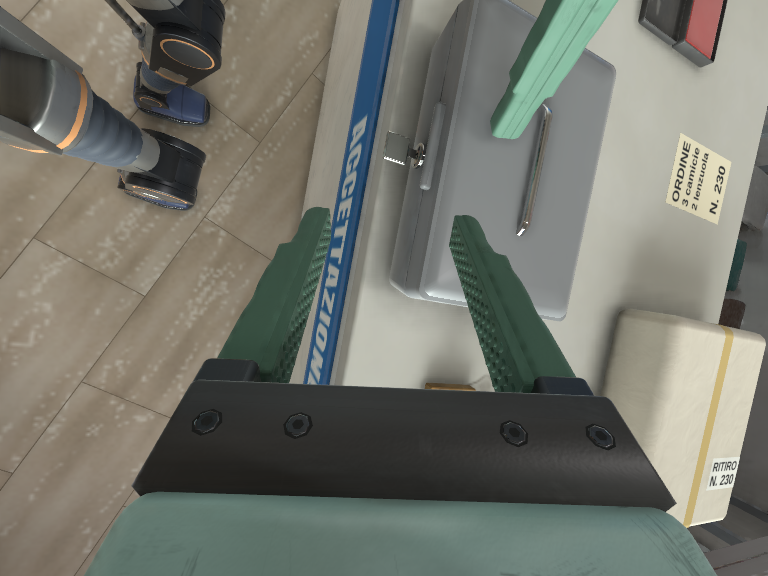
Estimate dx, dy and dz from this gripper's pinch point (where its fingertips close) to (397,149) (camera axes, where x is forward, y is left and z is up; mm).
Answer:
(124, -8, 90)

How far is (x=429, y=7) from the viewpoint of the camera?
0.323 meters

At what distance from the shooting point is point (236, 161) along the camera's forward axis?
3.531 ft

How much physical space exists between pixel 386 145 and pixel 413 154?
0.026m

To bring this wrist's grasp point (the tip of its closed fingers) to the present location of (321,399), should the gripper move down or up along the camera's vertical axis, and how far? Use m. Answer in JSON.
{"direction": "down", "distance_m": 0.050}

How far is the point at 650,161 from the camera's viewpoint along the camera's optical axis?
46.2 centimetres

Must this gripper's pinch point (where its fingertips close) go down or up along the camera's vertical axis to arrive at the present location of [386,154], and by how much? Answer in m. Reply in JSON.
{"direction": "up", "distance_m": 0.084}

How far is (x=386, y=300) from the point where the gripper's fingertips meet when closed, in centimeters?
17.8

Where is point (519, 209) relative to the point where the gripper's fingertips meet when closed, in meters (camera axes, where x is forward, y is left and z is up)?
(0.119, -0.111, 0.037)

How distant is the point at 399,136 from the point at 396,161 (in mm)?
21

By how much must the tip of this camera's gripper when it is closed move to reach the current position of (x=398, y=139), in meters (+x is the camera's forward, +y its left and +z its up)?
(0.124, -0.009, 0.098)

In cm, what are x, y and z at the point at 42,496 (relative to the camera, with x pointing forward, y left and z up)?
(98.2, 99.9, -61.0)

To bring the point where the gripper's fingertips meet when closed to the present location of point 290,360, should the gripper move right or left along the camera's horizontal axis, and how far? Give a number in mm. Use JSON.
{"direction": "left", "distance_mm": 31}

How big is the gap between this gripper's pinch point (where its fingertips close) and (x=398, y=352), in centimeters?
20.8

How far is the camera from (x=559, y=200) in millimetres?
300

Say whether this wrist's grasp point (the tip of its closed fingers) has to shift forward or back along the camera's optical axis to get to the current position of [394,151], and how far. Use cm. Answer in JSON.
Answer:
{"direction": "forward", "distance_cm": 12.4}

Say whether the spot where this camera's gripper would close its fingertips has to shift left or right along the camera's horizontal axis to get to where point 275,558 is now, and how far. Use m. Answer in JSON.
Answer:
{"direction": "left", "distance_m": 0.017}

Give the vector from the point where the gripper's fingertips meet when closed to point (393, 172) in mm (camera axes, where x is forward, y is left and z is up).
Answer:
(161, -6, 83)

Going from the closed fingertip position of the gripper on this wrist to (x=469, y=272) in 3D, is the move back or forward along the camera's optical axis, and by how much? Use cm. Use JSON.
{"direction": "back", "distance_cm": 3.5}
